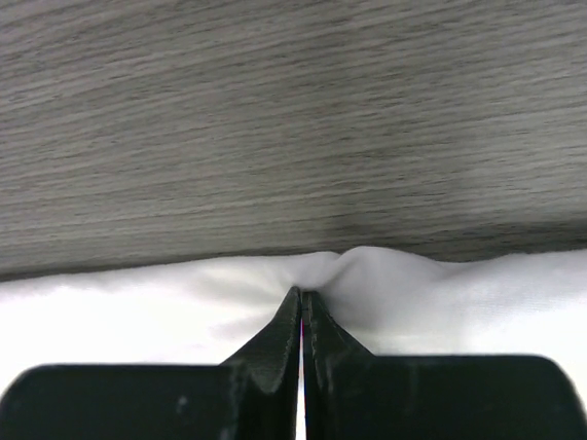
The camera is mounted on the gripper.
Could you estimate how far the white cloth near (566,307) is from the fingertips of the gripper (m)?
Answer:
Roughly 0.086 m
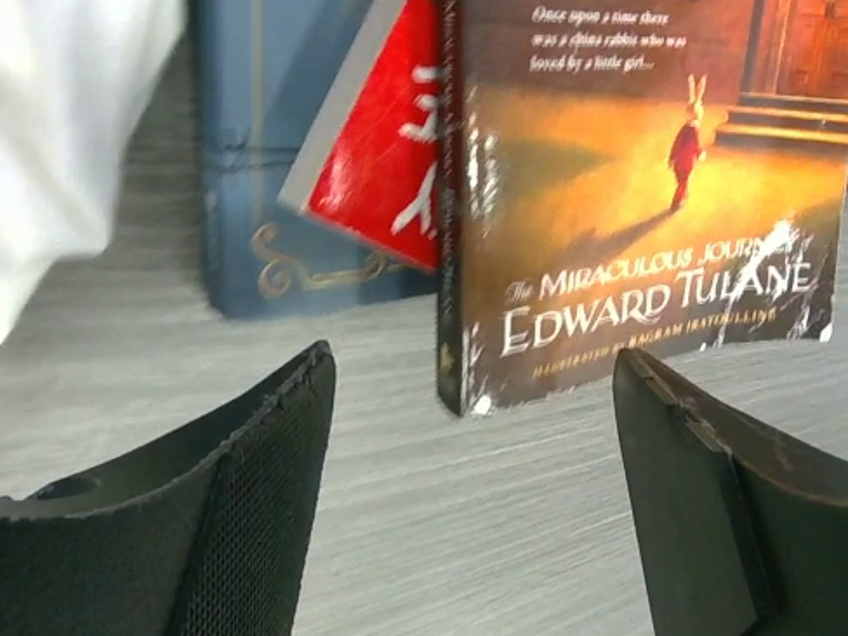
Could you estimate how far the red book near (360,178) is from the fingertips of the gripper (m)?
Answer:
Roughly 0.047 m
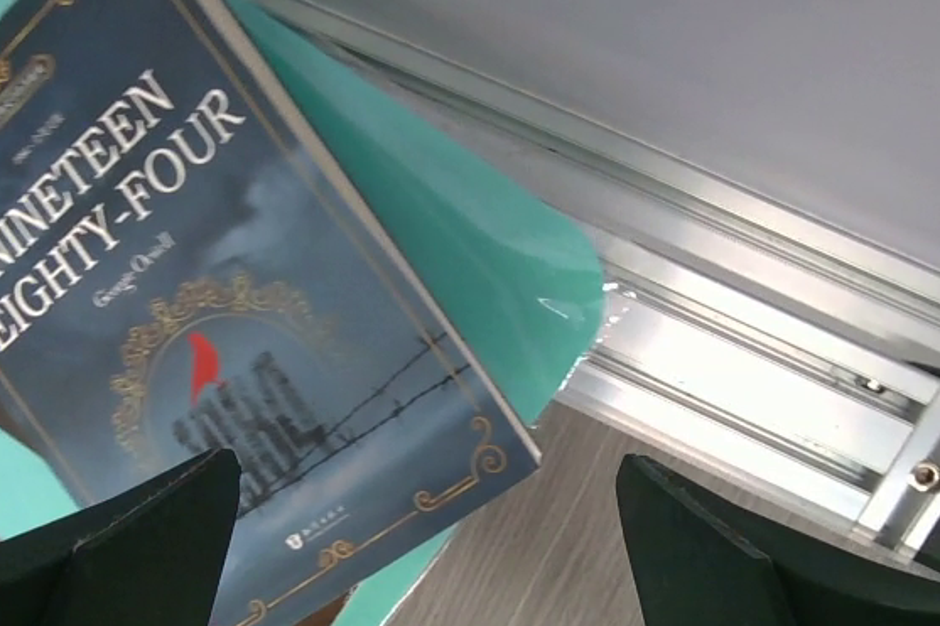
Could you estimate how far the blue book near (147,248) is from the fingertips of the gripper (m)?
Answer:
Roughly 0.124 m
